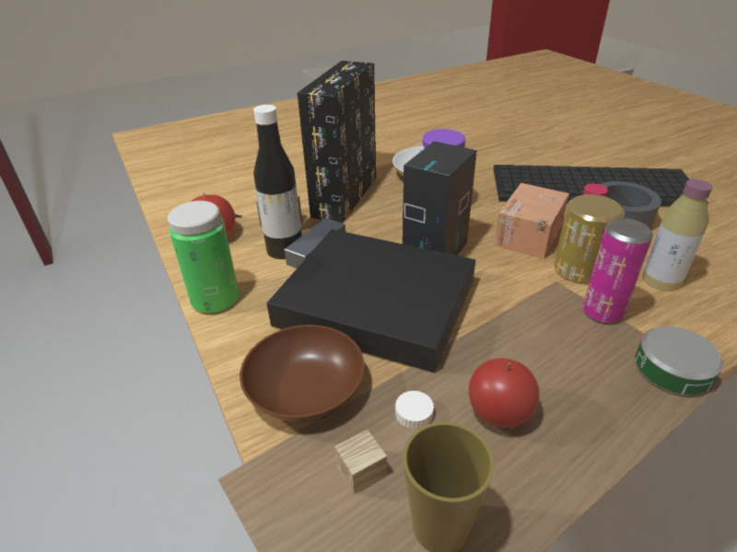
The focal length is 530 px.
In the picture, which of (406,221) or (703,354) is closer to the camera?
(703,354)

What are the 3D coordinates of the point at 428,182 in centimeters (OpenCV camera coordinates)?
(8.2, -12.8, 71.9)

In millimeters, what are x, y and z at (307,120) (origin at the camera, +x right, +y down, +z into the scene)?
(-95, -242, 820)

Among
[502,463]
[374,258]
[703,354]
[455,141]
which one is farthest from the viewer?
[455,141]

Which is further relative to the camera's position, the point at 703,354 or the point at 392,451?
the point at 703,354

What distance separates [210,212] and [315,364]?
9.18 inches

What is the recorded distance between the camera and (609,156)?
1.101 m

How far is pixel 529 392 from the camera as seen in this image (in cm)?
53.3

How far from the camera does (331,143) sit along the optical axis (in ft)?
2.718

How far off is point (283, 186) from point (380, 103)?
729 mm

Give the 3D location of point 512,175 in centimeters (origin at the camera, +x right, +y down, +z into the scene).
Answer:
(27.6, -19.3, 100.8)

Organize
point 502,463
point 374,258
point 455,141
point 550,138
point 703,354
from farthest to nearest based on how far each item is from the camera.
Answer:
1. point 550,138
2. point 455,141
3. point 374,258
4. point 703,354
5. point 502,463

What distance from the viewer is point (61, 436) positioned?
1589mm

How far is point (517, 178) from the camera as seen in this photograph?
99.5 centimetres

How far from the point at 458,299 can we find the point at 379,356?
0.126 metres

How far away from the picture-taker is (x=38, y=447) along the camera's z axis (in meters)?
1.560

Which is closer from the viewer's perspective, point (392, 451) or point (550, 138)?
point (392, 451)

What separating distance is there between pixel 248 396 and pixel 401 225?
44.2 centimetres

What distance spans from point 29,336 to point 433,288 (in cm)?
184.4

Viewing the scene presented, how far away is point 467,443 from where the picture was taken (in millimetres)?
447

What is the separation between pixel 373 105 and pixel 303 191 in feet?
0.680

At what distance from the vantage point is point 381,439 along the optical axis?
56.0 centimetres

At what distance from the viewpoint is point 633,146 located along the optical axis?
1.139 m
